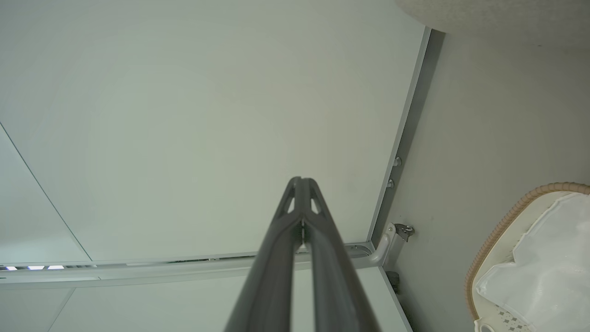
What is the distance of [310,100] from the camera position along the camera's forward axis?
2.043 ft

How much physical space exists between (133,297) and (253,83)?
2.495 ft

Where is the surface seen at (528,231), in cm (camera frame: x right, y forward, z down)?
(33.1, 30.6, 9.4)

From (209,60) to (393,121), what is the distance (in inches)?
21.13

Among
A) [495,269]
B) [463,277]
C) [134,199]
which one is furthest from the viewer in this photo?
[134,199]

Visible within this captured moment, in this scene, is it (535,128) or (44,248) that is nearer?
(535,128)

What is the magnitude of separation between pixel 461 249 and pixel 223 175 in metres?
0.677

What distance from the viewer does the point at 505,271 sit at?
0.340m

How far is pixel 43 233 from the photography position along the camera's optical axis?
0.696 m

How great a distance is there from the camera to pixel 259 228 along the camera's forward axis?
82.8cm

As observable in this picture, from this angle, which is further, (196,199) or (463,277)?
(196,199)

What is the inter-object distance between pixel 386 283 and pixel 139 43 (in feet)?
3.270

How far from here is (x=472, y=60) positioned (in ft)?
1.664

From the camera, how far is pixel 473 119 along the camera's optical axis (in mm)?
513

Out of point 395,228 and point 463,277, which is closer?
point 463,277

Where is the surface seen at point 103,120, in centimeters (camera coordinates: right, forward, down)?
(-49.2, 56.7, -11.5)

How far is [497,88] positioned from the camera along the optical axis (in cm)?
45.1

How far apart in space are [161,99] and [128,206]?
37.7cm

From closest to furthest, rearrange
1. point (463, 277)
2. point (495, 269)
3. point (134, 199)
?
point (495, 269) → point (463, 277) → point (134, 199)

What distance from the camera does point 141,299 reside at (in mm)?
699

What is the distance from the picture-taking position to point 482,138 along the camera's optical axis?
489mm

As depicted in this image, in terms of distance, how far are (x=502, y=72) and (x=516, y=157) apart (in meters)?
0.175

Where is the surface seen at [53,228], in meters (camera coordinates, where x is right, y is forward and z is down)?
(-0.778, 0.693, 0.206)
